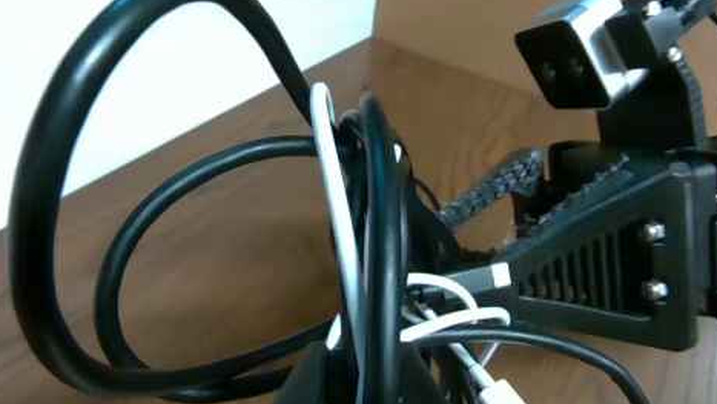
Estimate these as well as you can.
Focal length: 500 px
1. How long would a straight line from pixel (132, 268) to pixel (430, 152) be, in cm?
40 cm
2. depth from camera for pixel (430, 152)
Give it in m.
0.68 m
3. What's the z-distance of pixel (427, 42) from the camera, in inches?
36 in
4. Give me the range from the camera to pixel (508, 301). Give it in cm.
17 cm
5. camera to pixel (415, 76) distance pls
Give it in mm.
869 mm
